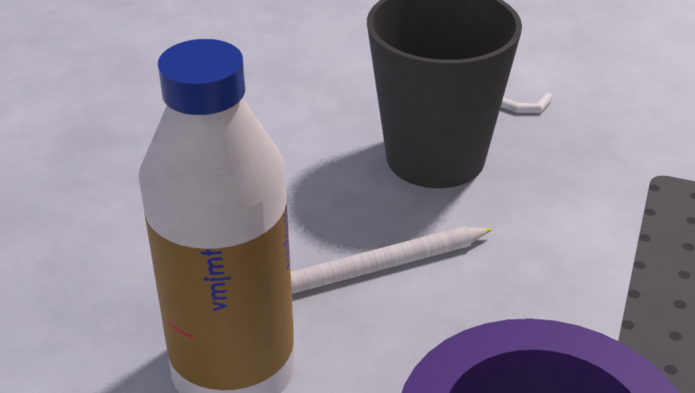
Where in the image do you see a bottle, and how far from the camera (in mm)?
(218,228), 383 mm

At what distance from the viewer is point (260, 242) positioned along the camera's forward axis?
0.40 m

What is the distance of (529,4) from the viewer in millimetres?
724

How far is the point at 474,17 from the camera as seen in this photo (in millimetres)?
564

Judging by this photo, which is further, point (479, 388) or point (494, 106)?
point (494, 106)

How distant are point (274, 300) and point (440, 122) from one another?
15.6 cm

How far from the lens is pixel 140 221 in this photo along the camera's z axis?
0.55m

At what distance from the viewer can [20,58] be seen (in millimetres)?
672

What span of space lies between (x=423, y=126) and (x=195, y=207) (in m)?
0.19

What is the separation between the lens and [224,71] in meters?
0.36

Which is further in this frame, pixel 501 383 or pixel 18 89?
pixel 18 89

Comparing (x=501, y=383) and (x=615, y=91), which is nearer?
(x=501, y=383)

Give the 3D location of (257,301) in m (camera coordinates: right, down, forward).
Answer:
(-0.035, 0.042, 0.413)

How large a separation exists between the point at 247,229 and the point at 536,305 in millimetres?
173

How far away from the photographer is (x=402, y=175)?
1.874 ft

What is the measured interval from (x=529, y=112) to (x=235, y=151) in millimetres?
288

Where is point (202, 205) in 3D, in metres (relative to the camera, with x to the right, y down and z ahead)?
(-0.052, 0.003, 0.377)

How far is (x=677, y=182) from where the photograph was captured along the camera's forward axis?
57.0 centimetres
